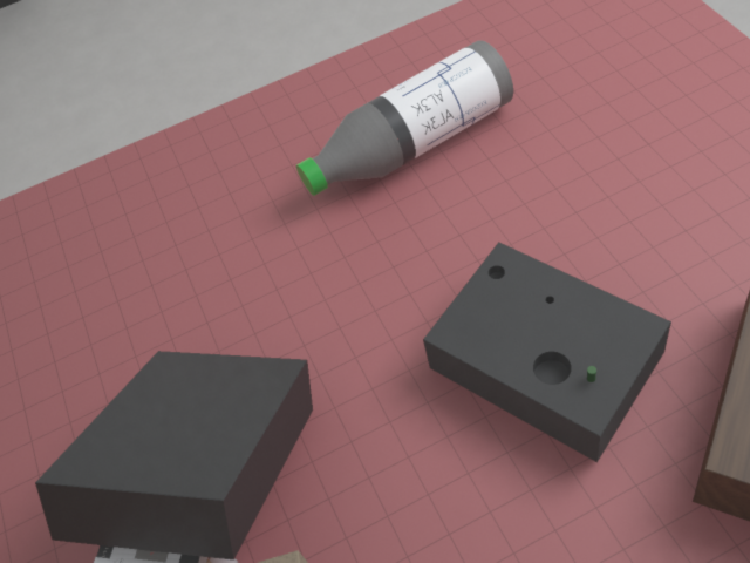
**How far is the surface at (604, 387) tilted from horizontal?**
Approx. 0°.

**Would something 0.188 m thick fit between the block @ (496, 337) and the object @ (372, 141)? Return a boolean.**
False

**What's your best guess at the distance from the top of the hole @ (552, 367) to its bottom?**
Approx. 0.012 m.

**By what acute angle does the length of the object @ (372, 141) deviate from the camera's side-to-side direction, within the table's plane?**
Approx. 32°.

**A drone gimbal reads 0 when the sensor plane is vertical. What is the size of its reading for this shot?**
Approx. 54°.

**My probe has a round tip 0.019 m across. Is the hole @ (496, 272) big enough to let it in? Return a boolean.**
False

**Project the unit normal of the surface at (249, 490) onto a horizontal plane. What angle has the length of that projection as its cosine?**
Approx. 0°.

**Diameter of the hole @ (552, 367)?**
Approx. 0.026 m.

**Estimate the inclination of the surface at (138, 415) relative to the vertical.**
Approx. 60°.

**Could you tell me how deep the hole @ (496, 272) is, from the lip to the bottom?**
Approx. 0.008 m.

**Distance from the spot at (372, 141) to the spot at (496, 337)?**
Approx. 0.212 m.

